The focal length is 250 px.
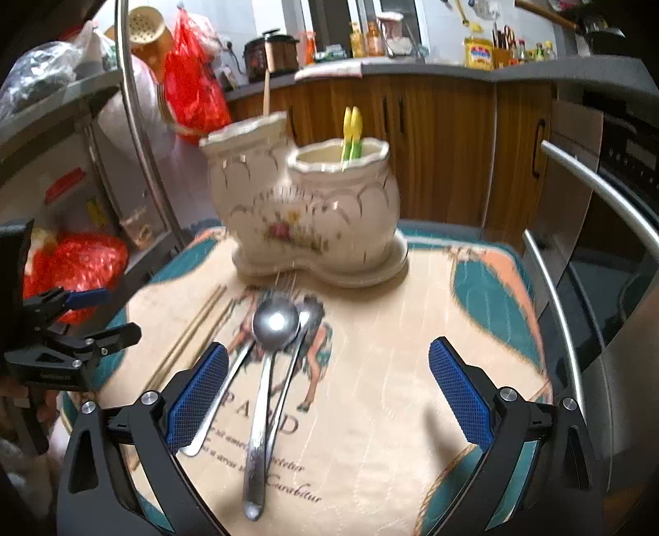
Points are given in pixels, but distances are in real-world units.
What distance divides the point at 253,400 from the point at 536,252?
1.783 ft

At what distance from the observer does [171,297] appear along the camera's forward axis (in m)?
0.259

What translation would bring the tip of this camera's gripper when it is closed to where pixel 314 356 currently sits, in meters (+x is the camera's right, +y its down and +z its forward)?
(-0.013, 0.027, 0.054)

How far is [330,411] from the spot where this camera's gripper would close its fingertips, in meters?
0.058

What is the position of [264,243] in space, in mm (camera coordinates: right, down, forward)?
(-59, -27, 224)

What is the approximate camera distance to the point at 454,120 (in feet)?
2.483

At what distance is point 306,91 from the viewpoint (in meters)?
0.852

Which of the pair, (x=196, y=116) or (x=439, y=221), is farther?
(x=439, y=221)

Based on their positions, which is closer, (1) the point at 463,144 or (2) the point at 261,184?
(2) the point at 261,184

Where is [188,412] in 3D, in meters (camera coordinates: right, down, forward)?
(-0.048, 0.047, 0.066)

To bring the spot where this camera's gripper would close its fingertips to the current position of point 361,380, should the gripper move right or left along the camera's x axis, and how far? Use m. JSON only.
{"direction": "right", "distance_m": 0.021}

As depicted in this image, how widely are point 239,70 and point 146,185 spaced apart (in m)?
1.028

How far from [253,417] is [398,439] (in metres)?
0.097

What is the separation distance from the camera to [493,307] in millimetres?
186

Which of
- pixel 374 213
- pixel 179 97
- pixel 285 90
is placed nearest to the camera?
pixel 374 213

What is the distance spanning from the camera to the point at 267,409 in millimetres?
153

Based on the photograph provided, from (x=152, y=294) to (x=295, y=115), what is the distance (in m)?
0.977

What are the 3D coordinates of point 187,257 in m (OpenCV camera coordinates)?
(-0.200, -0.020, 0.317)

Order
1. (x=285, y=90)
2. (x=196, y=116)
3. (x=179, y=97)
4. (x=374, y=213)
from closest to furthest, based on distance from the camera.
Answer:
1. (x=374, y=213)
2. (x=179, y=97)
3. (x=196, y=116)
4. (x=285, y=90)

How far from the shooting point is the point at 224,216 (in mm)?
208

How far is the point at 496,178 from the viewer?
0.768m

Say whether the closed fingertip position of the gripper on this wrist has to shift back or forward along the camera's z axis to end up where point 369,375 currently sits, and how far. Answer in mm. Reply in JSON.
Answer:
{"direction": "forward", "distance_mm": 36}

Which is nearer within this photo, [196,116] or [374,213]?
[374,213]

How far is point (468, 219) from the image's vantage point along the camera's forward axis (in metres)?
1.008

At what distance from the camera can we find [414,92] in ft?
2.423

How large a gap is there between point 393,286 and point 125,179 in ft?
2.961
